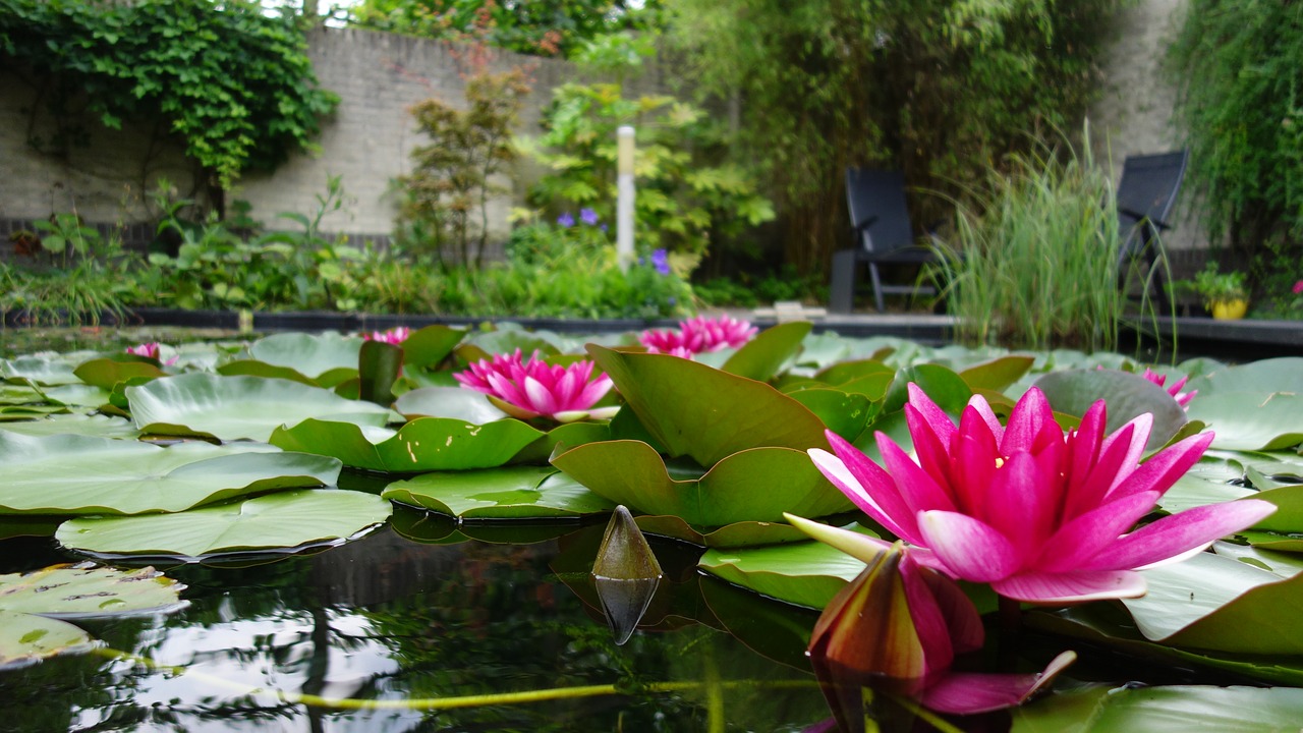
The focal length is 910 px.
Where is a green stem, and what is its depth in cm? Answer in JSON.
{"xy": [452, 699], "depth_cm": 28.6}
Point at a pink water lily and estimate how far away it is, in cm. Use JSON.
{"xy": [1031, 497], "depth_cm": 28.7}
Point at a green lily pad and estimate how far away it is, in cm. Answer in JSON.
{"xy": [232, 525], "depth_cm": 38.5}
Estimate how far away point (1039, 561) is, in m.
0.297
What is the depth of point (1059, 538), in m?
0.290
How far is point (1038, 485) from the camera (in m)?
0.288
